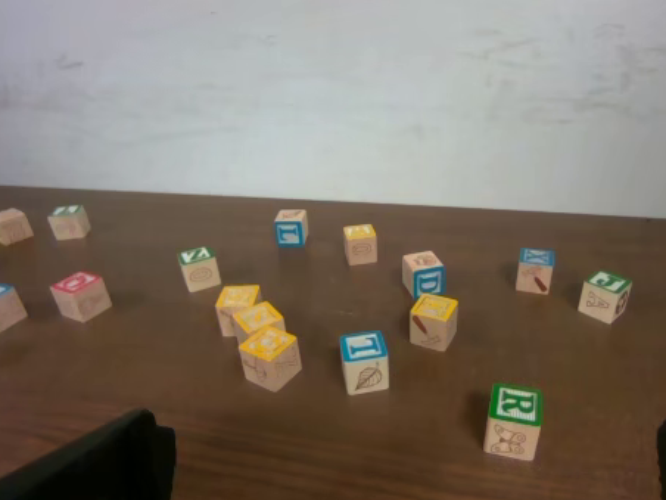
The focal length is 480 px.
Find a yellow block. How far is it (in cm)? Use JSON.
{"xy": [433, 307], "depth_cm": 38.3}
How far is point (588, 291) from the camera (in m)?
0.418
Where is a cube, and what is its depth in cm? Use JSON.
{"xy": [364, 356], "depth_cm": 33.4}
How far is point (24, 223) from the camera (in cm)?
56.7
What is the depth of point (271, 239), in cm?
56.5
